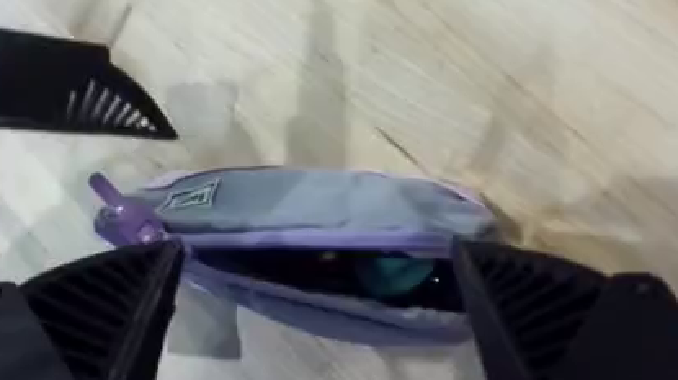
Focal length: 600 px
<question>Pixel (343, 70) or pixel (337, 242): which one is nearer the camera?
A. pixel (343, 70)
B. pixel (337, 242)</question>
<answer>B</answer>
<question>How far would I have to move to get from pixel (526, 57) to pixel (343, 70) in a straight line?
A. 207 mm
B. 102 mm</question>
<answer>B</answer>
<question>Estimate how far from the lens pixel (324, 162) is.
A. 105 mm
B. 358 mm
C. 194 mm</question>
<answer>B</answer>
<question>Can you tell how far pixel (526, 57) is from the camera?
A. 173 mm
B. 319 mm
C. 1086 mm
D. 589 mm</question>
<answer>B</answer>
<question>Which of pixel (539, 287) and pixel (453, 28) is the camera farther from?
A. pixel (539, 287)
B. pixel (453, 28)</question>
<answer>B</answer>
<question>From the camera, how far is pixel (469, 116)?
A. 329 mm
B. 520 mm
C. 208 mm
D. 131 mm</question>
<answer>A</answer>
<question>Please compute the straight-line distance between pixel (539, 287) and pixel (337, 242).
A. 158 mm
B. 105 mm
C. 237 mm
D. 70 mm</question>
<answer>B</answer>
